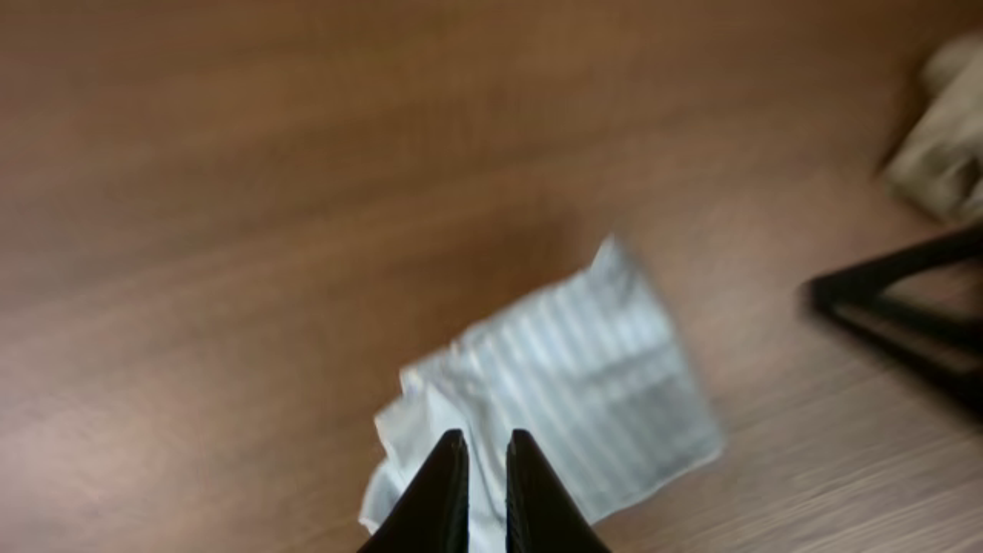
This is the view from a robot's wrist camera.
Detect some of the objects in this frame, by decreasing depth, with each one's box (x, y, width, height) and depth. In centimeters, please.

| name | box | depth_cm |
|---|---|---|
| beige cloth | [886, 35, 97, 186] | 30.3 |
| white cloth | [359, 238, 363, 315] | 25.0 |

